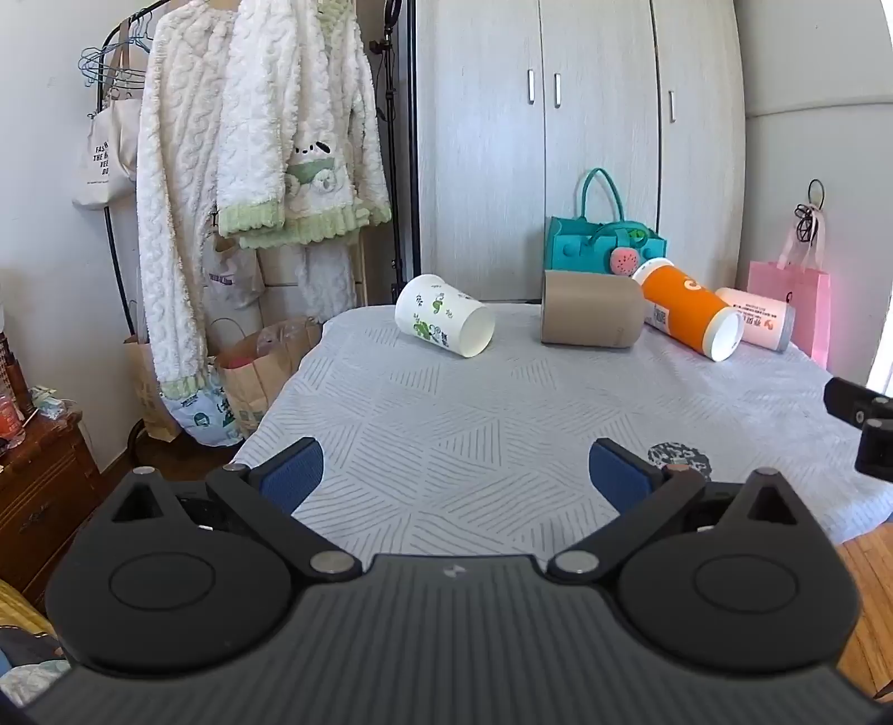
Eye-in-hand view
- If the robot visits the white leaf-print cup located at (444, 315) first and then the brown cup located at (591, 315), which way does it travel between them, right or left?
- Right
- With x growing to the right, is centre_x minus the brown cup located at (591, 315)'s x greater than zero?
- No
